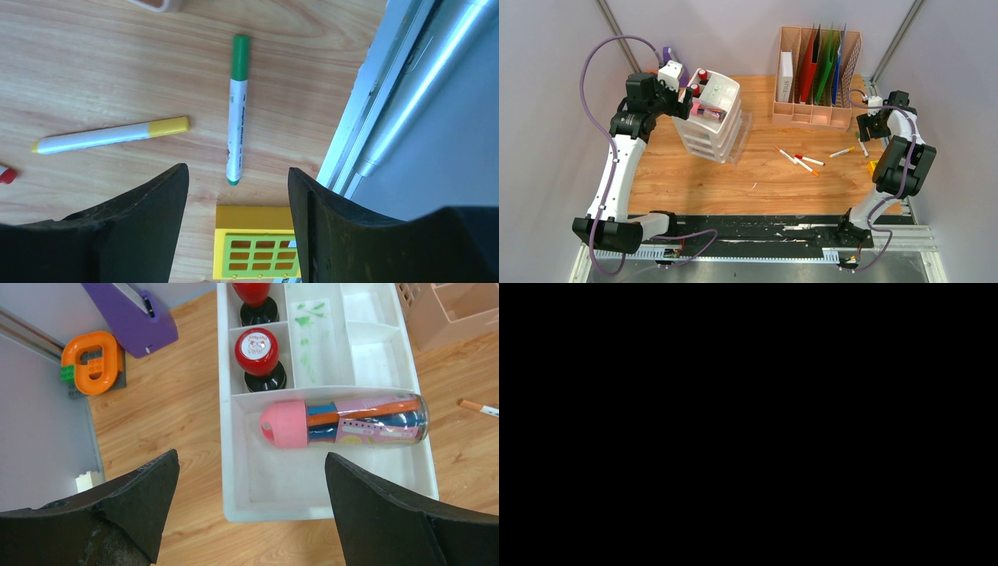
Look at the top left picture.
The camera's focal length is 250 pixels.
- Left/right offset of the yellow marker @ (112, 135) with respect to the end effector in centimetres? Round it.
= 10 left
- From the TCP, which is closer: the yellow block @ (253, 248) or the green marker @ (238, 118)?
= green marker
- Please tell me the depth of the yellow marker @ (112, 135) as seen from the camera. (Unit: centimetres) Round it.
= 20
